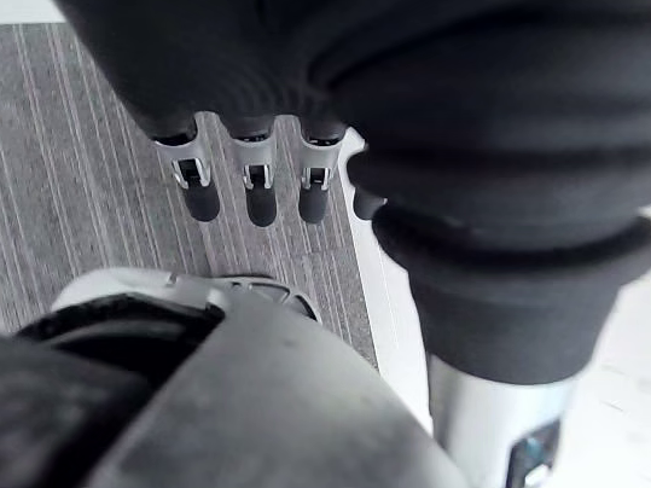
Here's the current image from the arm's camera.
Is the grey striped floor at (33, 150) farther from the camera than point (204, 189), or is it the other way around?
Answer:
grey striped floor at (33, 150)
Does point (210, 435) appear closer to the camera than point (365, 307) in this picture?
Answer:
yes
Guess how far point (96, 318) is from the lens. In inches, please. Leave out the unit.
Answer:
3.5
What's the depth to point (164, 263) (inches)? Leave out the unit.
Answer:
22.0
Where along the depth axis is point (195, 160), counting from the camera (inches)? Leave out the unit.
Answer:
5.9
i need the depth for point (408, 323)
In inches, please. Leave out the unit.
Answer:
22.5
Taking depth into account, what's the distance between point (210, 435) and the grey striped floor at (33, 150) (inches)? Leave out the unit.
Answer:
24.1
